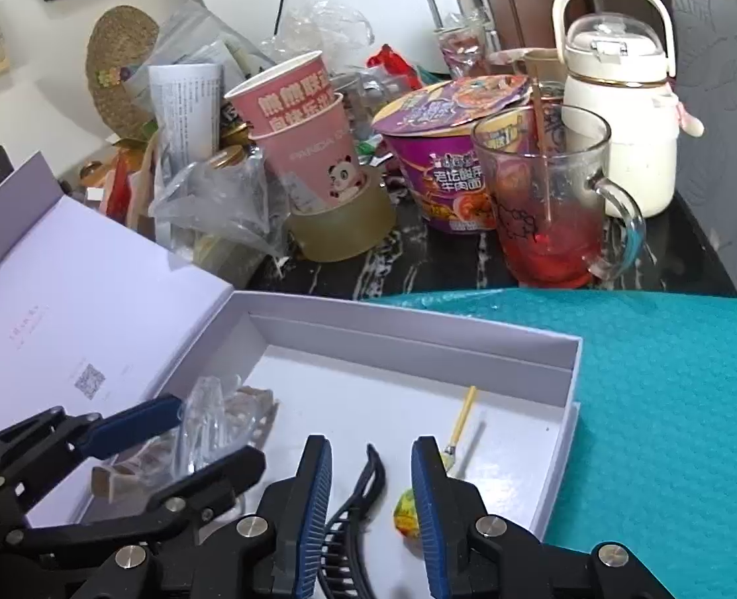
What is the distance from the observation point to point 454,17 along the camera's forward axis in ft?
1.640

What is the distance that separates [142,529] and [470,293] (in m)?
0.238

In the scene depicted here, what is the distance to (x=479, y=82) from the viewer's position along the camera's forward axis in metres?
0.326

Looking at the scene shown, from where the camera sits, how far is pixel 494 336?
179mm

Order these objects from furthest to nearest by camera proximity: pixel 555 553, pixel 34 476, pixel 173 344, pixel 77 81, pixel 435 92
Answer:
pixel 77 81, pixel 435 92, pixel 173 344, pixel 34 476, pixel 555 553

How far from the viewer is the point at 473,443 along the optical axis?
0.635ft

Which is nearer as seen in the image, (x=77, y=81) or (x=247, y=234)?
(x=247, y=234)

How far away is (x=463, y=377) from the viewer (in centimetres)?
21.2

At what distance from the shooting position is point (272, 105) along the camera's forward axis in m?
0.281

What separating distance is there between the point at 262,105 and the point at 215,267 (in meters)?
0.144

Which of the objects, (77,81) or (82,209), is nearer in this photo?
(82,209)

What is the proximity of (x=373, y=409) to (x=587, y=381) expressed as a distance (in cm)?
12.2

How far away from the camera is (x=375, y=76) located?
0.547 m

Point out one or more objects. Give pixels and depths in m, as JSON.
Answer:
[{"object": "white kettle", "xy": [618, 94], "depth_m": 0.218}, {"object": "box floor", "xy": [380, 392], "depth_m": 0.236}, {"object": "teal mat", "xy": [711, 452], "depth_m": 0.136}]

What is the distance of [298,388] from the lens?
0.260m

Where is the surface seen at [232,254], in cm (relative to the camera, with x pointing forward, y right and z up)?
(36.0, -12.4, 4.3)

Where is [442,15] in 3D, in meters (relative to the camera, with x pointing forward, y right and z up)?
(0.663, 0.143, 0.572)

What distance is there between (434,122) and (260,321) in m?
0.193
